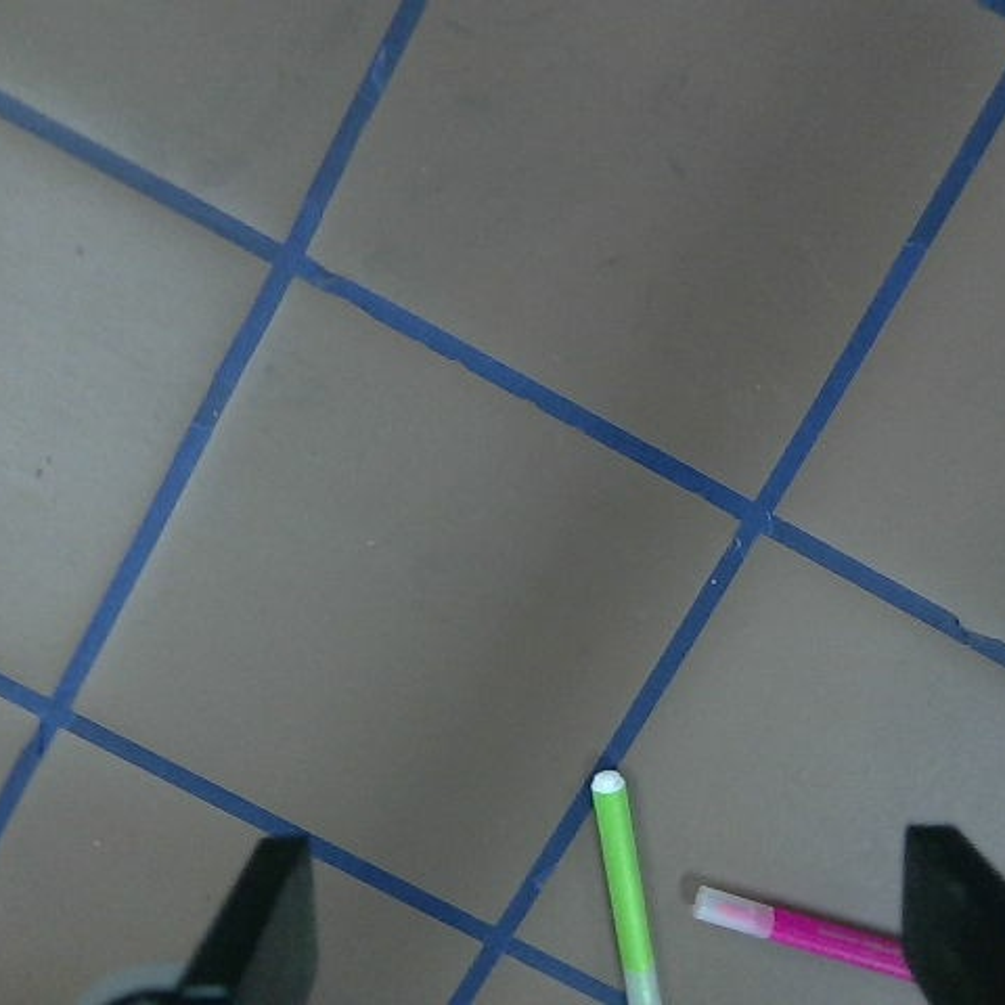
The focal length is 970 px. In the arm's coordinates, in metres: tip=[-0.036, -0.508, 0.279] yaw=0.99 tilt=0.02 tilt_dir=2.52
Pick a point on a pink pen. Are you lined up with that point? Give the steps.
Pink pen: at (857, 947)
Where the gripper would land: (557, 570)
Gap right in the picture ≈ 0.139 m
Gap up in the picture ≈ -0.184 m
Picture right, in the arm's axes = (cos(yaw), sin(yaw)) = (cos(0.99), sin(0.99)) = (0.549, 0.836)
Picture up, in the arm's axes = (-sin(yaw), cos(yaw)) = (-0.836, 0.549)
Move = gap right · picture right + gap up · picture up = 0.139 · (0.549, 0.836) + (-0.184) · (-0.836, 0.549) = (0.230, 0.015) m
New position = tip + move = (-0.036, -0.508) + (0.230, 0.015) = (0.194, -0.493) m
Distance to move = √(0.230² + 0.015²) = 0.230 m
Lined up (within 0.02 m)? 0.230 ≥ 0.02, so no
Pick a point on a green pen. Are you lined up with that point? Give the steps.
Green pen: at (606, 786)
Where the gripper would land: (557, 570)
Gap right in the picture ≈ 0.020 m
Gap up in the picture ≈ -0.100 m
Picture right, in the arm's axes = (cos(yaw), sin(yaw)) = (cos(0.99), sin(0.99)) = (0.549, 0.836)
Picture up, in the arm's axes = (-sin(yaw), cos(yaw)) = (-0.836, 0.549)
Move = gap right · picture right + gap up · picture up = 0.020 · (0.549, 0.836) + (-0.100) · (-0.836, 0.549) = (0.095, -0.038) m
New position = tip + move = (-0.036, -0.508) + (0.095, -0.038) = (0.059, -0.546) m
Distance to move = √(0.095² + (-0.038)²) = 0.102 m
Lined up (within 0.02 m)? 0.102 ≥ 0.02, so no
